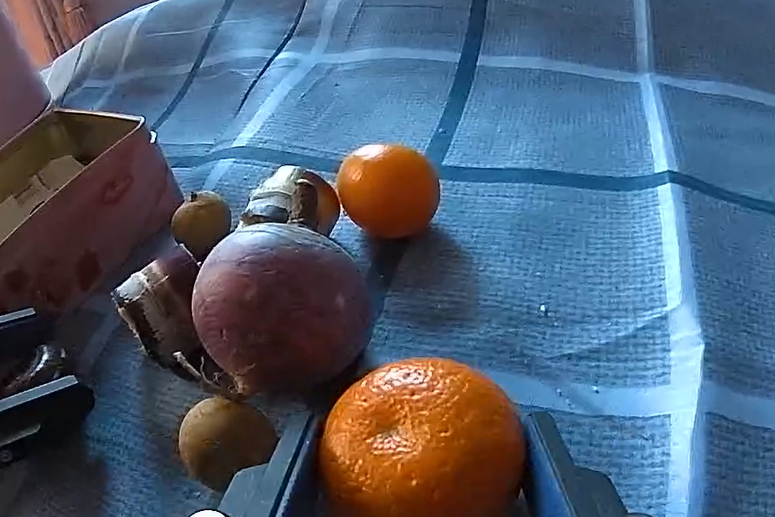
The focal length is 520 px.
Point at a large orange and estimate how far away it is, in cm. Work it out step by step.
Position in the image: (422, 445)
Opposite edges: (326, 492), (521, 427)
Size in pixels = sqrt((521 - 326)^2 + (492 - 427)^2) = 206 px
Real size: about 4.2 cm
Depth = focal length * real size / size in pixels = 520 * 4.2 / 206 = 10.6 cm
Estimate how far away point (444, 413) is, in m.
0.102
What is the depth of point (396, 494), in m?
0.093
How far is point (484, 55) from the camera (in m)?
0.281
